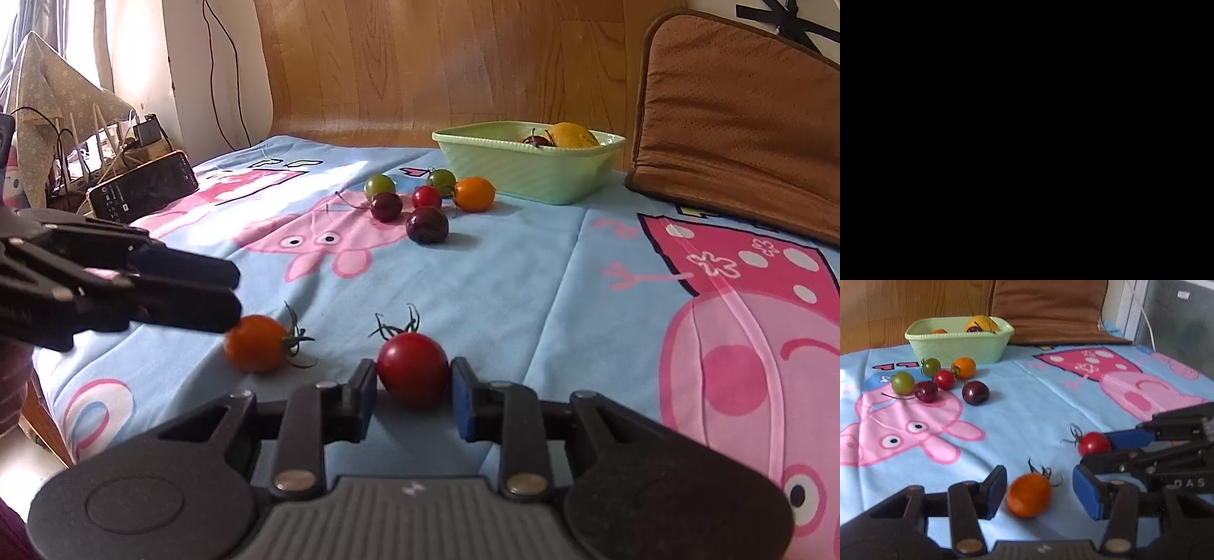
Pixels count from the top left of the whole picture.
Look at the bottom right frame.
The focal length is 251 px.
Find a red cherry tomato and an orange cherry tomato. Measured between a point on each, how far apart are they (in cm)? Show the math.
Red cherry tomato: at (1092, 444), depth ≈ 21.0 cm
Orange cherry tomato: at (1029, 494), depth ≈ 15.6 cm
Difference across the image ≈ 5.7 cm
Depth difference = 21.0 − 15.6 = 5.4 cm
Straight-line distance = √(difference across the image² + depth difference²) = √(5.7² + 5.4²) = 7.9 cm
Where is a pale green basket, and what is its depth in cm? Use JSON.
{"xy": [959, 346], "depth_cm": 34.2}
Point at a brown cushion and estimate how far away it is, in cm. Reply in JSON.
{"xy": [1050, 299], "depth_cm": 61.8}
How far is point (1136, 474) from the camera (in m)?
0.171
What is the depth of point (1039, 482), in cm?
16.3
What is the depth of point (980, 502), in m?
0.098
